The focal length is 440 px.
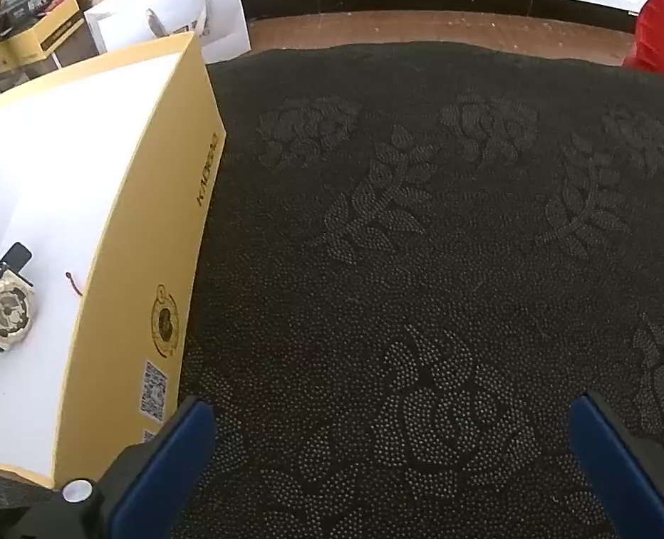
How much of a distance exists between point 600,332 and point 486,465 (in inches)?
4.57

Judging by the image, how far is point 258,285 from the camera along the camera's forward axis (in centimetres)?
28.7

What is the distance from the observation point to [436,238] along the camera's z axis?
29.4 centimetres

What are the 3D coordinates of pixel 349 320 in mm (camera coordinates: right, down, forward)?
(10, 31, 267)

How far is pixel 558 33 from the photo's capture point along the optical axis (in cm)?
128.5

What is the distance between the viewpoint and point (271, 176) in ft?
1.12

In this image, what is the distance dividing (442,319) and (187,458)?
7.60 inches

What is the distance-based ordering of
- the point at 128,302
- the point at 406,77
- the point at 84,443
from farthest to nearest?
the point at 406,77 → the point at 128,302 → the point at 84,443

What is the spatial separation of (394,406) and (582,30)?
1729 mm

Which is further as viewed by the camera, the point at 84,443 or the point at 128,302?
the point at 128,302

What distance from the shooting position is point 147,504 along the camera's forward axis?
0.08 m

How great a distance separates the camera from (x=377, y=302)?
27.2 cm

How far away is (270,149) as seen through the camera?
359 mm

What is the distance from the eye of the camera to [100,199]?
1.137ft

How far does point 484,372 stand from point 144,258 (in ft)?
0.66

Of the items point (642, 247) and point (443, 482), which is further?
point (642, 247)

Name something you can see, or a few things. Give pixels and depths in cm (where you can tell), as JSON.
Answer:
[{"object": "table", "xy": [494, 310], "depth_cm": 26.0}, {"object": "gold-faced watch", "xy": [1, 310]}, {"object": "open yellow box", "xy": [124, 267], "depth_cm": 19.7}]

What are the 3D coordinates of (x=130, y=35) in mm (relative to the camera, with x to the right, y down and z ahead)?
(-578, -636, 993)
